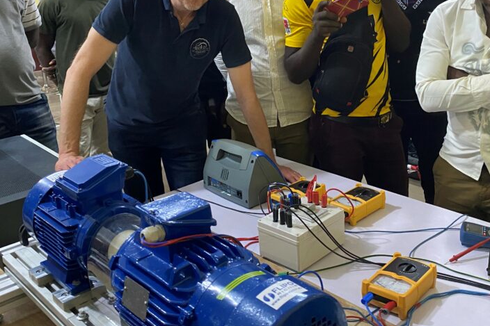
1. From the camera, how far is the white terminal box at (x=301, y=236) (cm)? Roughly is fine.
181 cm
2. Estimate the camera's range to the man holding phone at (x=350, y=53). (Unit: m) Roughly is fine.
2.51 m
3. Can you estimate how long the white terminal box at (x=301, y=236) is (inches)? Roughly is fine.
10 in
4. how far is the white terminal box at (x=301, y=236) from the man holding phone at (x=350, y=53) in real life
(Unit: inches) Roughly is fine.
36 in
